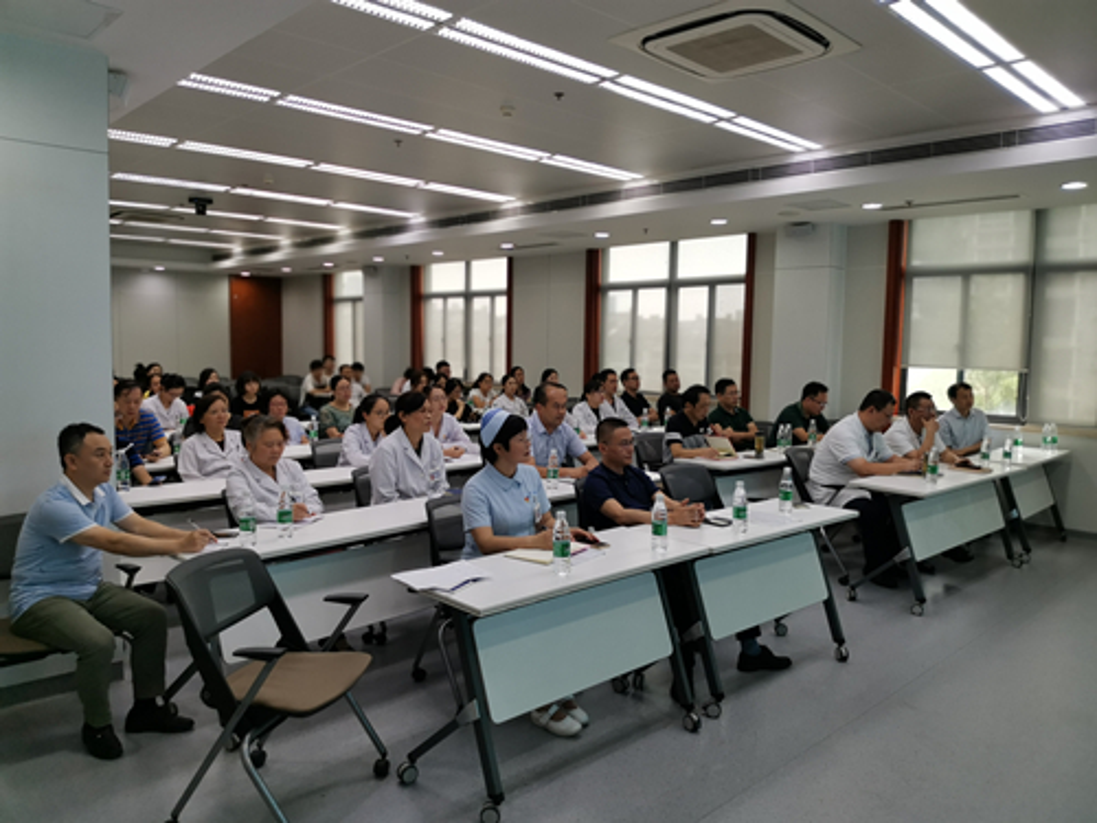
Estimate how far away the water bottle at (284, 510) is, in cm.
347.0
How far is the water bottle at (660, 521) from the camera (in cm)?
339.5
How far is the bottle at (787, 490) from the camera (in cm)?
415.8
